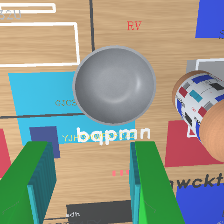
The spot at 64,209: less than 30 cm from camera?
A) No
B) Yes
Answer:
A
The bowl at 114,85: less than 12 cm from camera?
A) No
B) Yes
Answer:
A
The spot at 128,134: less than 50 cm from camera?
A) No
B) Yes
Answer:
B
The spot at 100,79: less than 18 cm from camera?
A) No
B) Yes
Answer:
A
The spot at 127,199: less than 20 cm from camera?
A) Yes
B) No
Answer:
B
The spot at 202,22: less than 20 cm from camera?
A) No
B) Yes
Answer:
A
